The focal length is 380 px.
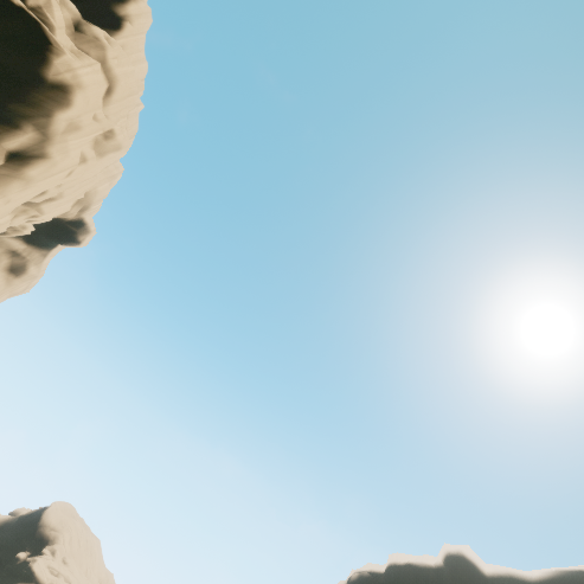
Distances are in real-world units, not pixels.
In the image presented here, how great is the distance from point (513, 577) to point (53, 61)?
3953cm

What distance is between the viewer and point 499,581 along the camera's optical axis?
24378 mm

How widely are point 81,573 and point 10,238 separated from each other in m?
63.1

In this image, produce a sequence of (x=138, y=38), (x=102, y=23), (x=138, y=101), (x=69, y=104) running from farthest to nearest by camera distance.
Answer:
(x=138, y=101) → (x=138, y=38) → (x=102, y=23) → (x=69, y=104)

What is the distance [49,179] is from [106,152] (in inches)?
176

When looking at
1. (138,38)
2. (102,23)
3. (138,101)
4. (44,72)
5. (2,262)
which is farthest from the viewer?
(2,262)

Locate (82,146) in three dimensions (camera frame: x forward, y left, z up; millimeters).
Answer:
(25468, 14827, 10350)

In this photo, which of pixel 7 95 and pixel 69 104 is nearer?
pixel 7 95

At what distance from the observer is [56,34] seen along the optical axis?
19453 millimetres

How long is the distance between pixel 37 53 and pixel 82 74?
2.40 metres

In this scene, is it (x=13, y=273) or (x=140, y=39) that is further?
(x=13, y=273)

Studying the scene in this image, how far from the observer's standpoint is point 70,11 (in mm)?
20369

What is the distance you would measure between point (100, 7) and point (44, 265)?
26546 millimetres

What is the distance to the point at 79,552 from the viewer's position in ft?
231

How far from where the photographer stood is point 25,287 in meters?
41.1

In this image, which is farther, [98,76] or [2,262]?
[2,262]

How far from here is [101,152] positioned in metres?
27.2

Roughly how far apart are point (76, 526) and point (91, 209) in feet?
229

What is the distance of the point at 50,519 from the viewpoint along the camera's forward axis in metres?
71.1

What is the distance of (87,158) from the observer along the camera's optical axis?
26553 millimetres

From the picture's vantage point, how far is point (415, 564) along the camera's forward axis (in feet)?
92.1

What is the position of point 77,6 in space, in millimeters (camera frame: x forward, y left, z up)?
(23581, 14260, 18988)

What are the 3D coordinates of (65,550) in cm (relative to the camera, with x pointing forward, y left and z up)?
(6788, 4095, -4609)
